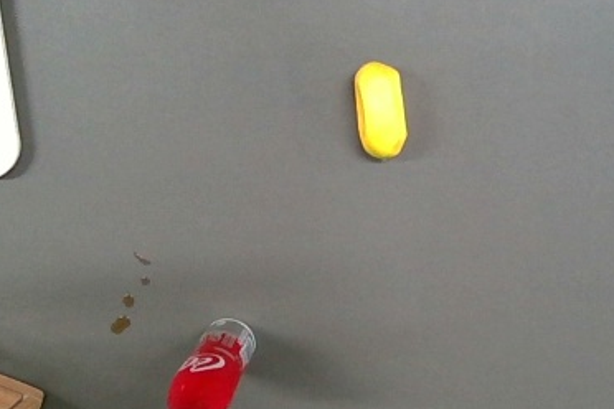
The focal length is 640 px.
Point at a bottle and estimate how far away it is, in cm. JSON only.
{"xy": [205, 381], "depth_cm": 51.9}
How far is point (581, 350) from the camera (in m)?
0.642
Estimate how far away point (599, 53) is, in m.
0.574
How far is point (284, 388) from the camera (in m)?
0.651
